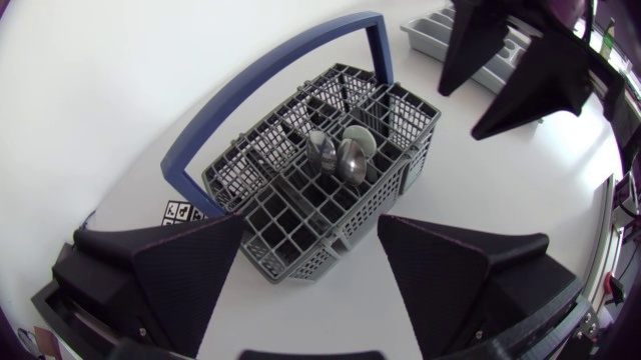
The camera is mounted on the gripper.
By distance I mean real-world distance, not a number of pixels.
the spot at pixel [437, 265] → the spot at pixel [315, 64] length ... 0.497 m
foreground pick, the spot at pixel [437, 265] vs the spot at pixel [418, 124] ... The spot at pixel [437, 265]
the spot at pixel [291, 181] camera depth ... 0.196 m
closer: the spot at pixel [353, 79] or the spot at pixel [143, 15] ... The spot at pixel [353, 79]
